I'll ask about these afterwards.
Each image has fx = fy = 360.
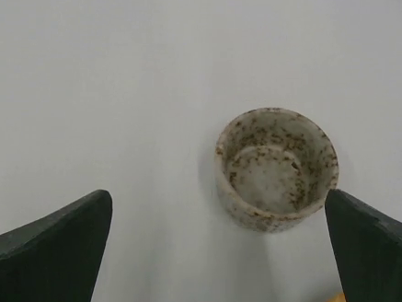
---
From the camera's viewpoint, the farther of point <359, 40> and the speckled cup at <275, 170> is point <359, 40>.
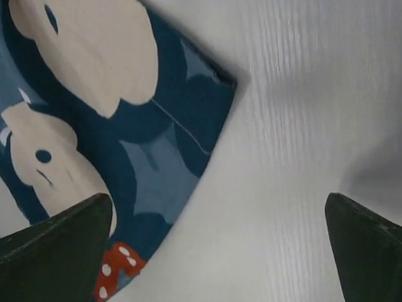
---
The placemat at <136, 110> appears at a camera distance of 22 centimetres.
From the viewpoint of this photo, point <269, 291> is 21 centimetres away.
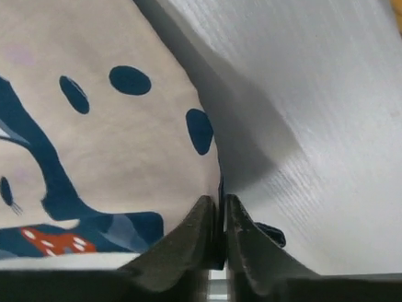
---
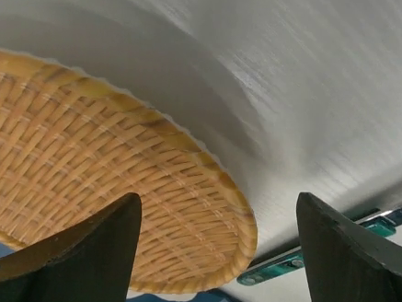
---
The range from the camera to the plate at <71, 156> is 16 centimetres.
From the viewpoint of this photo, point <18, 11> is 13 centimetres away.
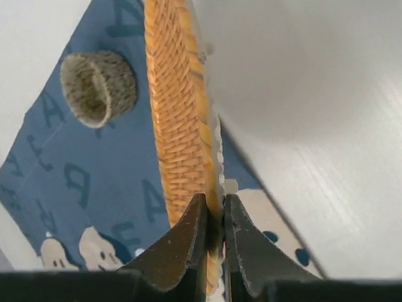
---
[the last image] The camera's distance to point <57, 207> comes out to 58 centimetres.
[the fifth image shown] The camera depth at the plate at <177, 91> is 20 centimetres.
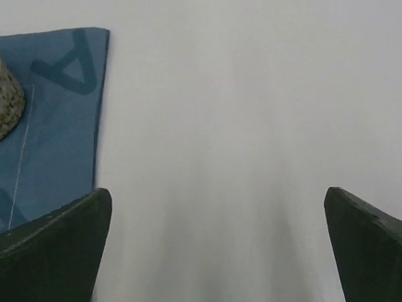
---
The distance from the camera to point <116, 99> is 26 centimetres.
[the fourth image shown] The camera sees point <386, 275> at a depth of 7 centimetres.
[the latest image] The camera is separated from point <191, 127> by 24 centimetres.
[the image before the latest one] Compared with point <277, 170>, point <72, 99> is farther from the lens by 8 centimetres.
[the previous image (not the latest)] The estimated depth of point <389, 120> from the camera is 22 centimetres.
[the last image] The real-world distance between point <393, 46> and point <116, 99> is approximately 21 centimetres.
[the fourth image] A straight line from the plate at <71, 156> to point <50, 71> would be 5 centimetres long.
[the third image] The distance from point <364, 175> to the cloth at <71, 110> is 13 centimetres.
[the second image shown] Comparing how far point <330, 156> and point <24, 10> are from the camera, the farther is point <24, 10>.
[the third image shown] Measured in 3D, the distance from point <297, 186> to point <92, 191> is 11 centimetres.
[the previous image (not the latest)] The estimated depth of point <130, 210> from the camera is 45 centimetres.
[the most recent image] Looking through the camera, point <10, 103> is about 24 centimetres away.
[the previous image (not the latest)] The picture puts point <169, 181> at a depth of 25 centimetres.
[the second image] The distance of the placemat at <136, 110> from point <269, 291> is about 13 centimetres.
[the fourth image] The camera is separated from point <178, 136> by 13 centimetres.
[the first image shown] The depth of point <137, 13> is 31 centimetres.
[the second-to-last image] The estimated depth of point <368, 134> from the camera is 23 centimetres.
